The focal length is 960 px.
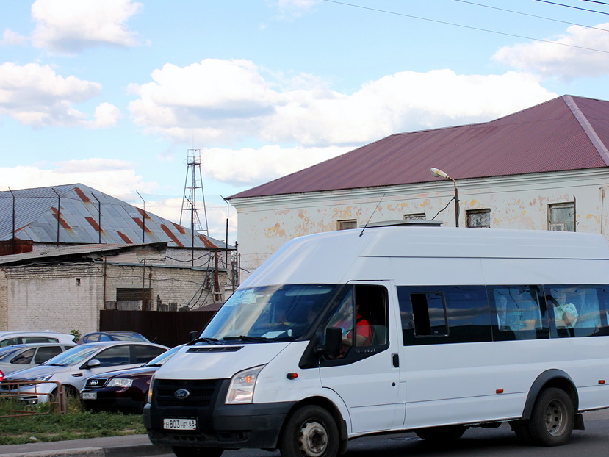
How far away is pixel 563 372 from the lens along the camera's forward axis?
12.1 meters

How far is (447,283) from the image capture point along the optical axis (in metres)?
11.4

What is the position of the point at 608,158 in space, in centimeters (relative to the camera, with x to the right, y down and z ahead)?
(1007, -233, 3128)

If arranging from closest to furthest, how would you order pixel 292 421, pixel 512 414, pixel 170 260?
pixel 292 421 → pixel 512 414 → pixel 170 260

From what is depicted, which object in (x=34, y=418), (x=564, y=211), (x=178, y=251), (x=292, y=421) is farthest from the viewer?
(x=178, y=251)

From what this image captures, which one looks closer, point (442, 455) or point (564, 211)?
point (442, 455)

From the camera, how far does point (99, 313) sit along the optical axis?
3472 cm

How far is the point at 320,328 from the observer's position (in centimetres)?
1023

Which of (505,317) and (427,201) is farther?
(427,201)

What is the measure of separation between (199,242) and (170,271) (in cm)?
1991

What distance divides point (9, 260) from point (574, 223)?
21.4 m

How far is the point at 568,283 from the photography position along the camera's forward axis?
1263 centimetres

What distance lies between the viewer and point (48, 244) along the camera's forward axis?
50740 mm

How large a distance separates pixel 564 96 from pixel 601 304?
88.4 ft

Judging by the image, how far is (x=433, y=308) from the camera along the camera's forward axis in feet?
36.7

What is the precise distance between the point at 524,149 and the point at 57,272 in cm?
1785

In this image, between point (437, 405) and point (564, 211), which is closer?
point (437, 405)

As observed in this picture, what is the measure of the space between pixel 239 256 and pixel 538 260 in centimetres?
2995

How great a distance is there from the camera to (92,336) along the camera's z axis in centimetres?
2687

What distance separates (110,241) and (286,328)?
44664 millimetres

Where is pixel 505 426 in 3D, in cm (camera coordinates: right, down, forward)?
(312, 309, 1475)

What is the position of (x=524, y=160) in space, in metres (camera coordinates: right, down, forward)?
(7.95, -2.46, 34.34)

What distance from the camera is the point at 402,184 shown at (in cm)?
3696
